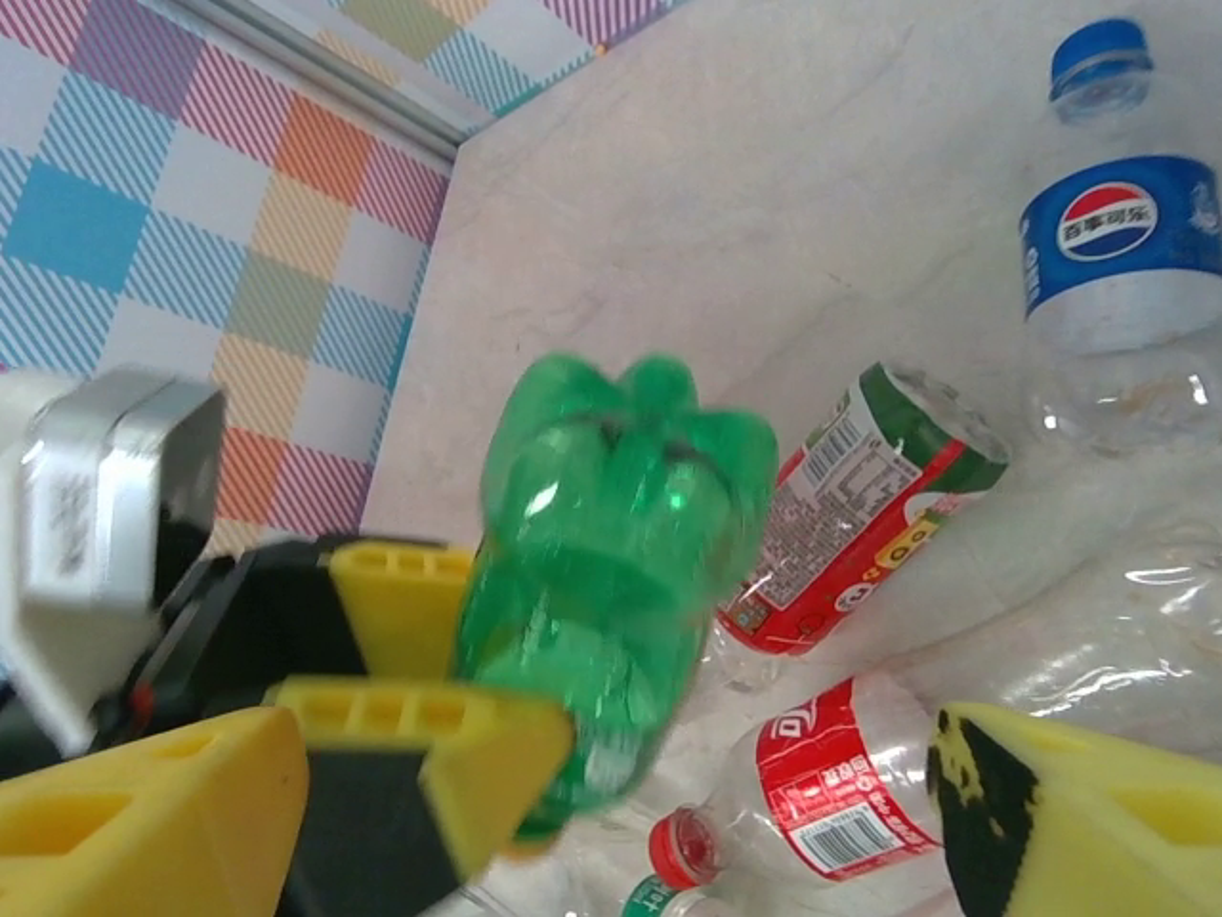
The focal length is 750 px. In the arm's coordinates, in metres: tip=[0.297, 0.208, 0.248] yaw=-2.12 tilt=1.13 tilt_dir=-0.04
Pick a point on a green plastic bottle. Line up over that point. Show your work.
Green plastic bottle: at (625, 495)
Spot straight below the gripper: (1145, 787)
Gap right in the image ≈ -0.021 m
Gap up in the image ≈ 0.047 m
Image right, in the arm's axes = (cos(yaw), sin(yaw)) = (cos(-2.12), sin(-2.12)) = (-0.522, -0.853)
Image up, in the arm's axes = (-sin(yaw), cos(yaw)) = (0.853, -0.522)
Move = gap right × image right + gap up × image up = -0.021 × (-0.522, -0.853) + 0.047 × (0.853, -0.522) = (0.051, -0.007) m
Goal = tip + move = (0.297, 0.208) + (0.051, -0.007) = (0.348, 0.201) m
Length of the move = √(0.051² + (-0.007)²) = 0.051 m
Lined up before the move (within 0.02 m)? 0.051 ≥ 0.02, so no
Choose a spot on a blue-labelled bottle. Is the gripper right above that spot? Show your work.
Blue-labelled bottle: at (1121, 247)
Spot straight below the gripper: (1145, 787)
Gap right in the image ≈ 0.051 m, after correcting for the viewing angle (in raw pixels, the point is left of the landing spot)
Gap up in the image ≈ 0.150 m
Image right, in the arm's axes = (cos(yaw), sin(yaw)) = (cos(-2.12), sin(-2.12)) = (-0.522, -0.853)
Image up, in the arm's axes = (-sin(yaw), cos(yaw)) = (0.853, -0.522)
Move = gap right × image right + gap up × image up = 0.051 × (-0.522, -0.853) + 0.150 × (0.853, -0.522) = (0.101, -0.122) m
Goal = tip + move = (0.297, 0.208) + (0.101, -0.122) = (0.398, 0.086) m
Length of the move = √(0.101² + (-0.122)²) = 0.158 m
Lined up (within 0.02 m)? 0.158 ≥ 0.02, so no
